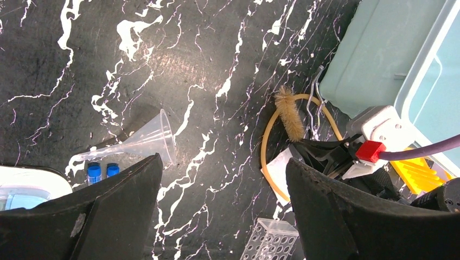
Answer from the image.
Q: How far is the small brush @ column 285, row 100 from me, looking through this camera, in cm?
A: 34.9 cm
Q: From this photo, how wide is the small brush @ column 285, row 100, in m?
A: 0.028 m
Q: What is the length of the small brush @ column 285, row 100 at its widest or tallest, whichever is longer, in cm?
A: 8.5 cm
